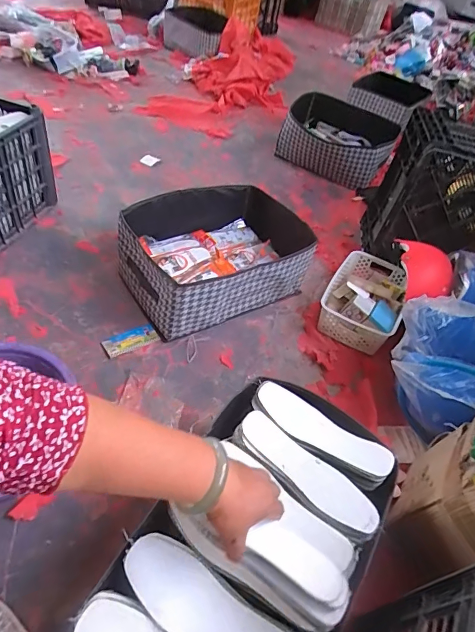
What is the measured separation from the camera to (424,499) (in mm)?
646

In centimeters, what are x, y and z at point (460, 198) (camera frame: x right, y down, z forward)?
(59.6, -31.3, 110.7)

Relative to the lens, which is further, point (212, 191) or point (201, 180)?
point (201, 180)

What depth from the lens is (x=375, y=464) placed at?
0.625 meters

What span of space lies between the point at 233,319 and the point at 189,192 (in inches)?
14.03

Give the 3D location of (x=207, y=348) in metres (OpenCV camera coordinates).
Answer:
(-0.071, 0.076, 0.976)

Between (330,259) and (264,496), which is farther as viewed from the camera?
(330,259)

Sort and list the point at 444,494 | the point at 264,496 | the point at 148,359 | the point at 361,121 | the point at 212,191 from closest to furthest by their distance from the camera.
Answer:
the point at 264,496 < the point at 444,494 < the point at 148,359 < the point at 212,191 < the point at 361,121

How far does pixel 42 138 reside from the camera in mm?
1101

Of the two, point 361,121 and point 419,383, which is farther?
point 361,121

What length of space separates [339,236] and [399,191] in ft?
0.921

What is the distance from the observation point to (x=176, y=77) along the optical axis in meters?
2.054

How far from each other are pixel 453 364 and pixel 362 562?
1.386 feet

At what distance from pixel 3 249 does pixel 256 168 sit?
1030 millimetres

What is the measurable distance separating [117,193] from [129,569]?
4.032 ft

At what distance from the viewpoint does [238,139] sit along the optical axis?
69.39 inches

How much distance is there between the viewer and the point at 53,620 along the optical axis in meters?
0.600

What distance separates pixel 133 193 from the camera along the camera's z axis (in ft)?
4.781

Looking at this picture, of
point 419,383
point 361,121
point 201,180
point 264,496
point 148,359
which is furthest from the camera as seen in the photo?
point 361,121

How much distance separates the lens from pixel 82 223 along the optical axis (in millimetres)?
1285

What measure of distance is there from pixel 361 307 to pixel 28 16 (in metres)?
2.404

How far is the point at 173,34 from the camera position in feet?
7.188

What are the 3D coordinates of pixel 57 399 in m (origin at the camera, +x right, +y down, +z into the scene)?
(-0.147, 0.068, 0.338)
